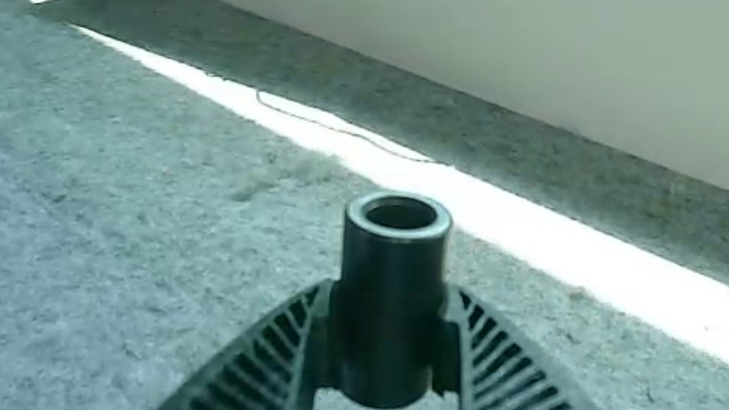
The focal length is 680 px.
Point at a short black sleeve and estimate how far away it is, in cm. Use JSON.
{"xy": [395, 296], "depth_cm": 11.6}
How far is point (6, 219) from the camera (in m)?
0.34
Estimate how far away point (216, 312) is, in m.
0.30
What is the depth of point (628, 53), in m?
0.46
